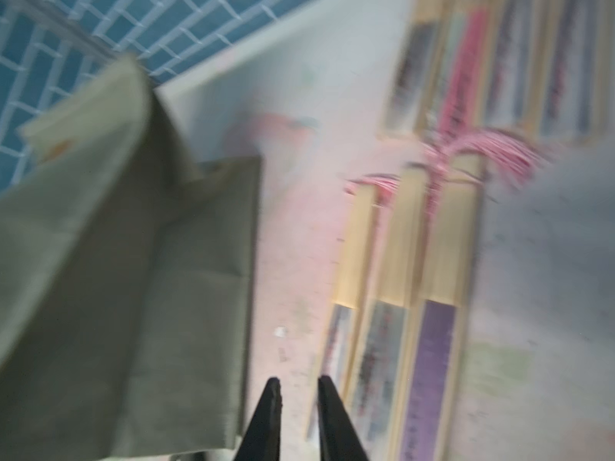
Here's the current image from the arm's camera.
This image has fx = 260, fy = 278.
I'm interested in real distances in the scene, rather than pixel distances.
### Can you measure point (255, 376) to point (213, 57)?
51.7 centimeters.

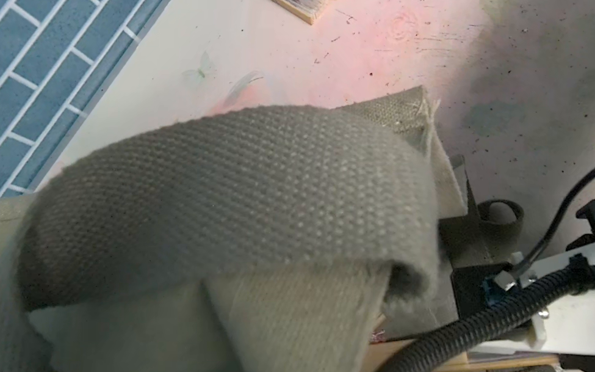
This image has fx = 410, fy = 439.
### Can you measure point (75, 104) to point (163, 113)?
15.1 centimeters.

